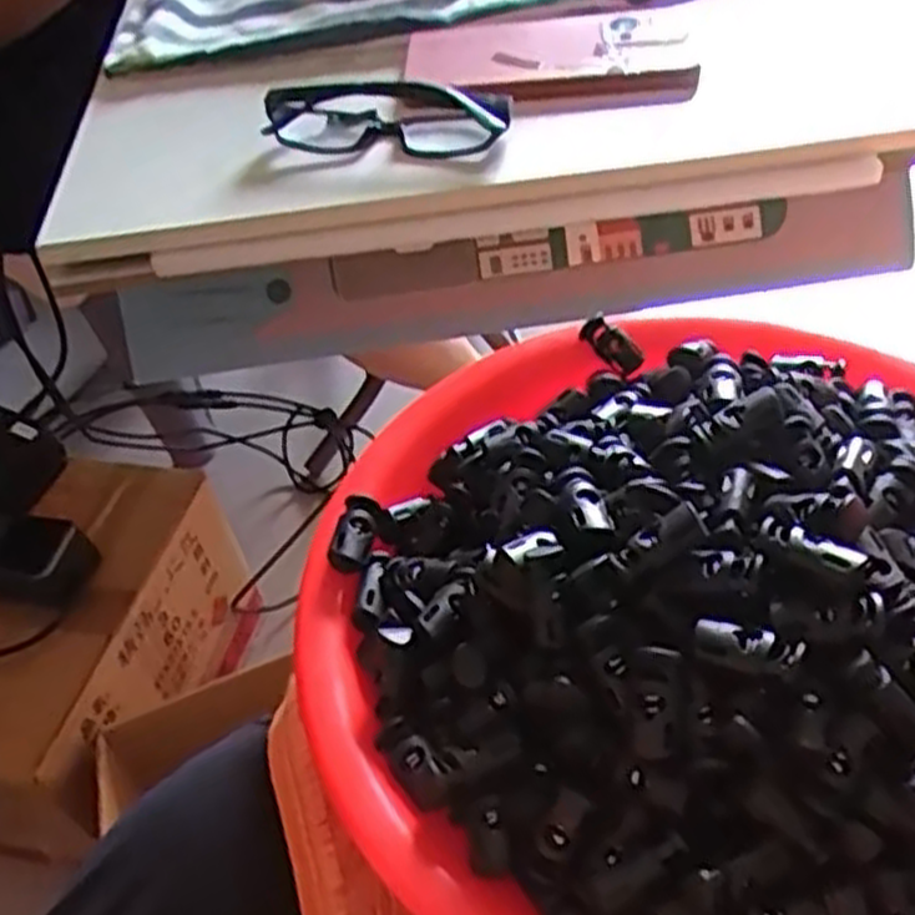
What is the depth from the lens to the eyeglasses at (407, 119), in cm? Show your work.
Edges: (265, 113), (511, 124)
Real size across the line of sight ≈ 13.8 cm
Apparent size = sqrt((511 - 265)^2 + (124 - 113)^2) = 246 px
Focal length ≈ 960 px
Depth = focal length * real size / apparent size = 960 * 13.8 / 246 = 53.9 cm
